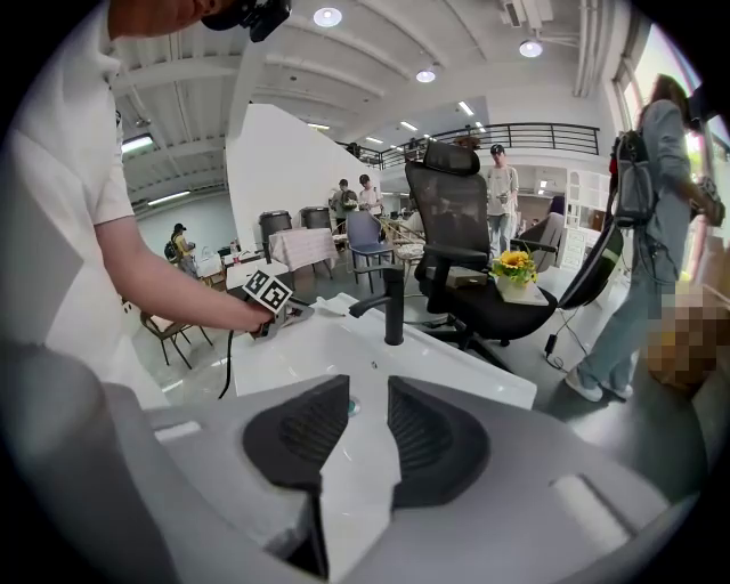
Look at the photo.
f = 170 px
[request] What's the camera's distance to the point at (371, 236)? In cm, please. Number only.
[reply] 196.3
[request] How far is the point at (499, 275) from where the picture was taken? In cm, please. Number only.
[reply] 59.4
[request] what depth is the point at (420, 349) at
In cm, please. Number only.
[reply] 35.8
